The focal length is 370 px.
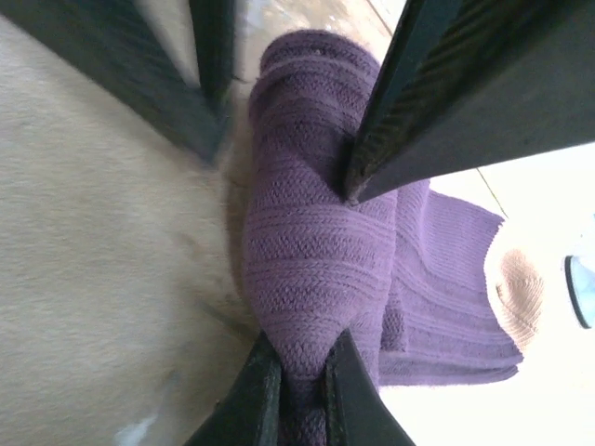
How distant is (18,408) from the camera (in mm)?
64

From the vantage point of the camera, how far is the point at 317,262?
0.08 metres

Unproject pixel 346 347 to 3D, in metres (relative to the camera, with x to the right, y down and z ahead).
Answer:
(0.011, 0.027, 0.077)

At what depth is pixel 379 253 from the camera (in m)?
0.10

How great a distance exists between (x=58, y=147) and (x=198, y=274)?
0.04 m

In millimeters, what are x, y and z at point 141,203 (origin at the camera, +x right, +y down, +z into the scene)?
(-37, -4, 88)

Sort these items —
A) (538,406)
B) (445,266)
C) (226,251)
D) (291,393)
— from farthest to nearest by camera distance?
(538,406) > (445,266) > (226,251) > (291,393)

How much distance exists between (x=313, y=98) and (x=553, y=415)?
291 millimetres

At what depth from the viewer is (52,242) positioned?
7.3 centimetres

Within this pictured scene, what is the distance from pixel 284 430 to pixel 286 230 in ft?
0.14

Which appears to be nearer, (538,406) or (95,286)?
(95,286)

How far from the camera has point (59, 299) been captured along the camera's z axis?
2.84 inches

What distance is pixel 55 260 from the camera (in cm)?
7.3

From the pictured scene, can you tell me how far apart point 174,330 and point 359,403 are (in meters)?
0.05

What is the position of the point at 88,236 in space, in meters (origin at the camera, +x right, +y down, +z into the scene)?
(-0.044, 0.003, 0.078)

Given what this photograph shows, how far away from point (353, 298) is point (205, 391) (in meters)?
0.04

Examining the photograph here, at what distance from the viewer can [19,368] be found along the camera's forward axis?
6.6 centimetres

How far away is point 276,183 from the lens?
0.09m

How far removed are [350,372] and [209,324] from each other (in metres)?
0.04

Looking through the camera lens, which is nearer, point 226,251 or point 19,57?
point 19,57

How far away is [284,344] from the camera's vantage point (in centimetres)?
7.8

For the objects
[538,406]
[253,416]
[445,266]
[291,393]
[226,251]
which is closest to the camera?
[253,416]
